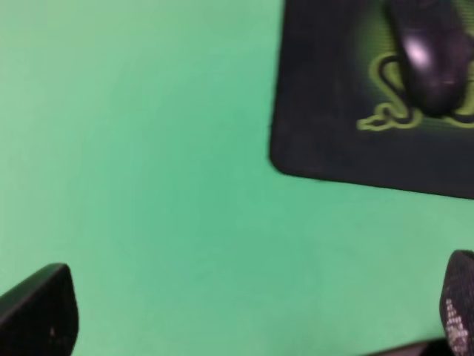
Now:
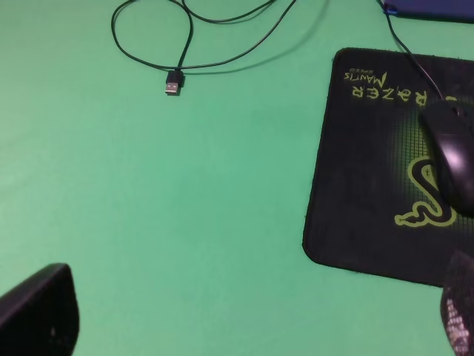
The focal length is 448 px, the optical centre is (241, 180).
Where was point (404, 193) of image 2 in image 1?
[367, 95]
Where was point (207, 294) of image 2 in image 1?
[173, 215]
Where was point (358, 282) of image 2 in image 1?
[323, 190]
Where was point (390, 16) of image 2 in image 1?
out of view
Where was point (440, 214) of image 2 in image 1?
[405, 116]
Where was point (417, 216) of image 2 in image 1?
[381, 119]
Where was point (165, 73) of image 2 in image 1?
out of view
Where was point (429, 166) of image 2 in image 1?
[394, 63]
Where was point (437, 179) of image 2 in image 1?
[403, 77]
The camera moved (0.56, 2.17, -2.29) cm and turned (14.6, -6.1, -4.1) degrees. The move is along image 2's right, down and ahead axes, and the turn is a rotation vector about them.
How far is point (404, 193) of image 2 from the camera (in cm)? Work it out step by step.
Match in image 1: (367, 95)
Lens distortion: small
With the camera's turn undone = (367, 95) rotated by (-14.6, 6.1, 4.1) degrees = (420, 220)
Shift in y = 220 - 193 = 27 px
Pixels from centre = 220 - 180 = 40 px
Depth = (focal length · move down - pixels from centre · move ahead) / shift = (448 · 2.17 - 40 · (-2.29)) / 27 = (972.16 - (-91.6)) / 27 = 1063.76 / 27 = 39.4 cm
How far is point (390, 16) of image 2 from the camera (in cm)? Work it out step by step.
Match in image 1: out of view, so can't triangulate
Depth by eye ≈ 51.1 cm
